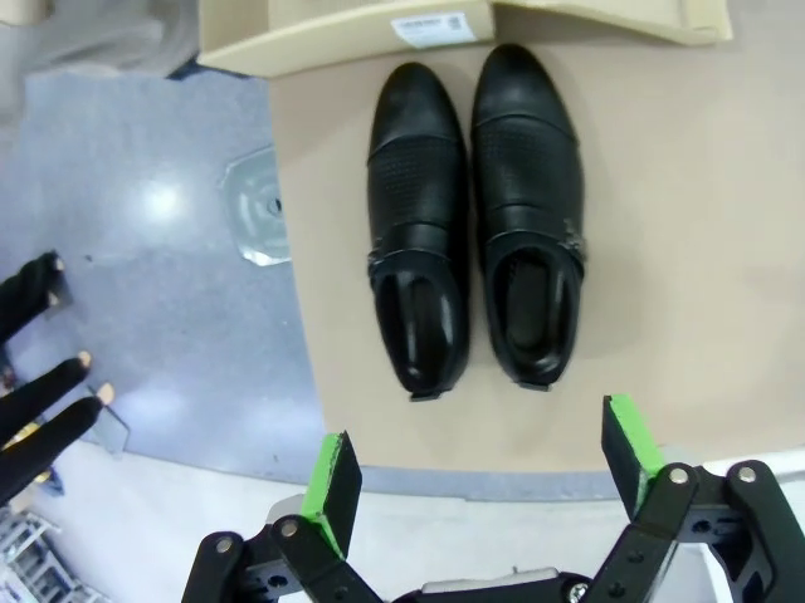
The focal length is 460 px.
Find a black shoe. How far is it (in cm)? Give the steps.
Pixel: (418, 156)
Endpoints: (372, 232), (466, 231)
Span in pixels = √((466 − 372)² + (232 − 231)²) = 94 px
Actual span ≈ 7.4 cm
Depth = focal length × actual span / span in pixels = 460 × 7.4 / 94 = 36.2 cm
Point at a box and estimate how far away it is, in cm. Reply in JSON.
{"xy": [264, 38], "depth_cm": 27.7}
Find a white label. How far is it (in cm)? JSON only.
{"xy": [437, 28], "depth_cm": 29.0}
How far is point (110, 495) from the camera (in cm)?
223.8
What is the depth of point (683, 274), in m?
0.369
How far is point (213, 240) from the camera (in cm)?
149.9
